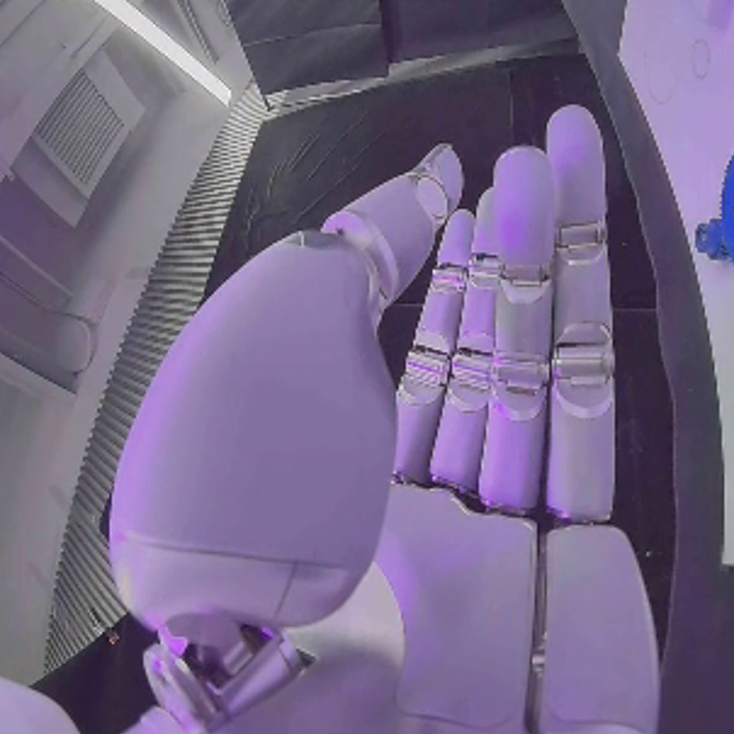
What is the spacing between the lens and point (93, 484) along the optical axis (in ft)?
4.029

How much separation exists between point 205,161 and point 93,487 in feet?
4.735

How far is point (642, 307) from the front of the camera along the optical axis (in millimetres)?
618

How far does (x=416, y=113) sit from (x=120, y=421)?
5.333 ft

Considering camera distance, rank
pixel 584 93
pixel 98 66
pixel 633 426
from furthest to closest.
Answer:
pixel 98 66 > pixel 584 93 > pixel 633 426

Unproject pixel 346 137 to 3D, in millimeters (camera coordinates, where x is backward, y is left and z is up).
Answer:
(-1125, 78, 692)

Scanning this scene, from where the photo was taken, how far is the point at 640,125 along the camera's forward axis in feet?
0.731

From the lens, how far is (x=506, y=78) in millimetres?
969

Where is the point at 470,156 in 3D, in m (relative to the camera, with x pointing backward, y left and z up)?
(-0.921, -0.330, 0.519)

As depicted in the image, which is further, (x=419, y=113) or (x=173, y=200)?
(x=173, y=200)

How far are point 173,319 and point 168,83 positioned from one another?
149.7 cm

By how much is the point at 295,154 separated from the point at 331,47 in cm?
37.3

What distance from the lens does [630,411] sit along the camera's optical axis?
591 mm

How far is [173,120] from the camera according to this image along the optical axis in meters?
1.639

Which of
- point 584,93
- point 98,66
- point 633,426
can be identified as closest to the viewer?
point 633,426

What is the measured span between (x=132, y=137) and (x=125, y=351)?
111.7cm

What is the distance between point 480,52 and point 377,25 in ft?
1.439

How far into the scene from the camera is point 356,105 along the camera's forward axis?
3.836ft

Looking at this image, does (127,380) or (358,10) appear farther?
(127,380)

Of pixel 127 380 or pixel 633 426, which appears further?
pixel 127 380

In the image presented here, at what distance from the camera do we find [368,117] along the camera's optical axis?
1123 millimetres

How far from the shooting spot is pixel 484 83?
0.994 meters

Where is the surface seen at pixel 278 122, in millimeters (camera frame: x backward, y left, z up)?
(-1314, 414, 887)
